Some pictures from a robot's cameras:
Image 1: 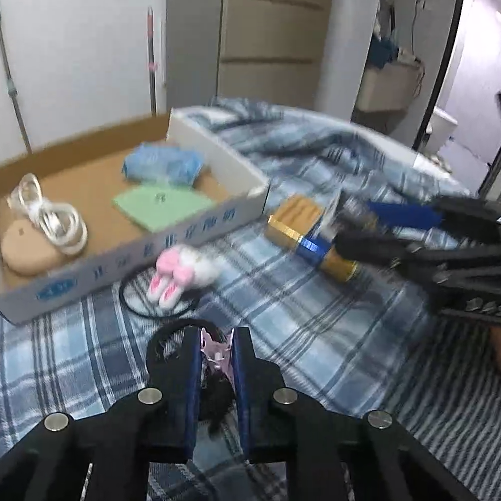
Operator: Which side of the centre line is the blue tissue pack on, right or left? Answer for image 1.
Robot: Left.
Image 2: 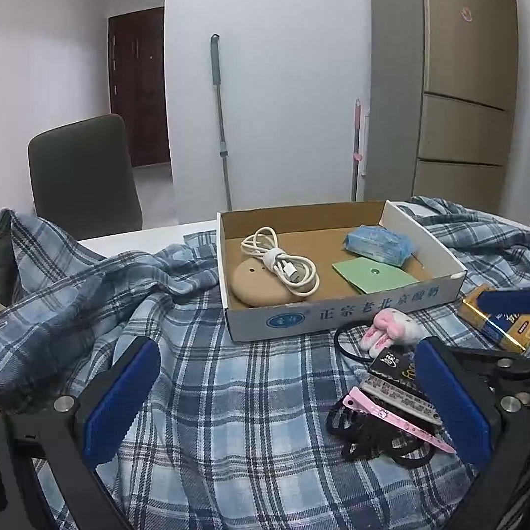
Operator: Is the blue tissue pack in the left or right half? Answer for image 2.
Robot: Right.
